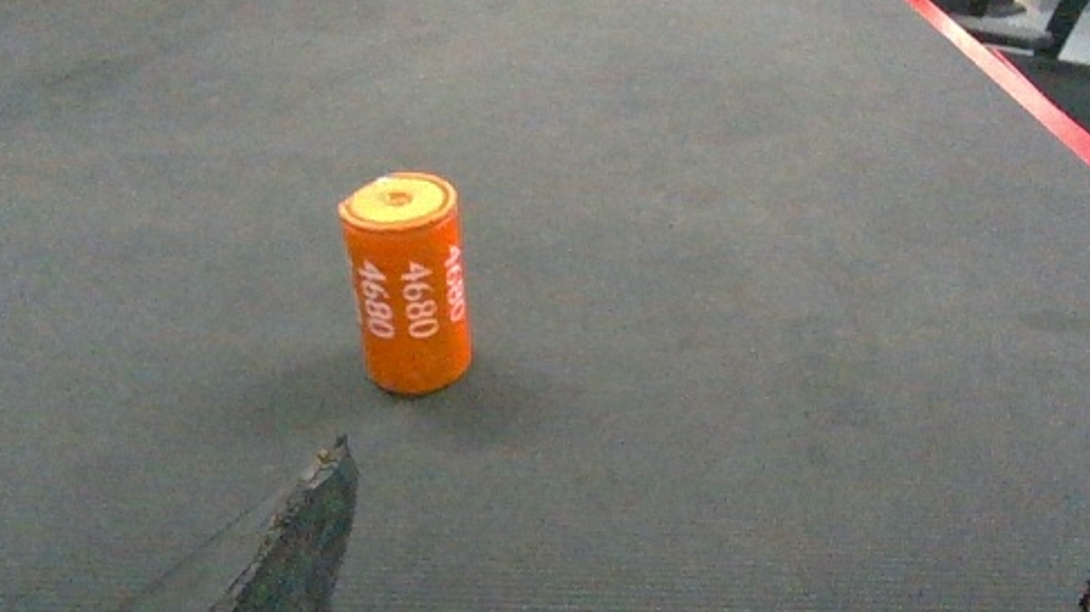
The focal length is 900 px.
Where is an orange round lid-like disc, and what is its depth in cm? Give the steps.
Pixel: (402, 200)
Edges: (346, 201), (456, 201)
Size in pixels = 456 − 346 = 110 px
True size ≈ 4.2 cm
Distance = focal length × true size / size in pixels = 900 × 4.2 / 110 = 34.4 cm
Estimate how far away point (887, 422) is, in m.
0.36
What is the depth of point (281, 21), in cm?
86.5
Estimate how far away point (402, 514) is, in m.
0.32
